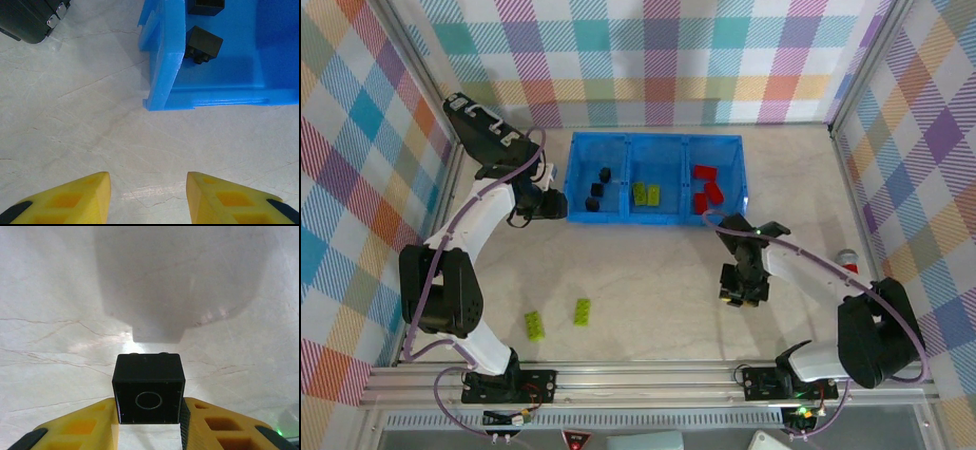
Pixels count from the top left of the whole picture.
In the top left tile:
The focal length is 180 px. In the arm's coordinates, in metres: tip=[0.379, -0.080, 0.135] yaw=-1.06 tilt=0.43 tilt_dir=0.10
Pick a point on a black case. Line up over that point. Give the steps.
Black case: pixel (28, 18)
Going straight down, the gripper lands at: (129, 138)
Error right in the image ≈ -0.074 m
Error up in the image ≈ 0.101 m
Image right, in the arm's axes = (cos(yaw), sin(yaw)) = (cos(-1.06), sin(-1.06)) = (0.489, -0.872)
Image up, in the arm's axes = (-sin(yaw), cos(yaw)) = (0.872, 0.489)
Move = error right · image right + error up · image up = -0.074 · (0.489, -0.872) + 0.101 · (0.872, 0.489) = (0.052, 0.114) m
Target = tip + move = (0.379, -0.080) + (0.052, 0.114) = (0.431, 0.034) m
Length of the move = √(0.052² + 0.114²) = 0.125 m
Lined up before moving (within 0.02 m)? 0.125 ≥ 0.02, so no
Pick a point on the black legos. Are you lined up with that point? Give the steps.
Black legos: pixel (202, 44)
Going straight down, the gripper lands at: (129, 138)
Error right in the image ≈ 0.068 m
Error up in the image ≈ 0.093 m
Image right, in the arm's axes = (cos(yaw), sin(yaw)) = (cos(-1.06), sin(-1.06)) = (0.489, -0.872)
Image up, in the arm's axes = (-sin(yaw), cos(yaw)) = (0.872, 0.489)
Move = error right · image right + error up · image up = 0.068 · (0.489, -0.872) + 0.093 · (0.872, 0.489) = (0.114, -0.014) m
Target = tip + move = (0.379, -0.080) + (0.114, -0.014) = (0.493, -0.094) m
Length of the move = √(0.114² + (-0.014)²) = 0.115 m
Lined up (within 0.02 m)? 0.115 ≥ 0.02, so no
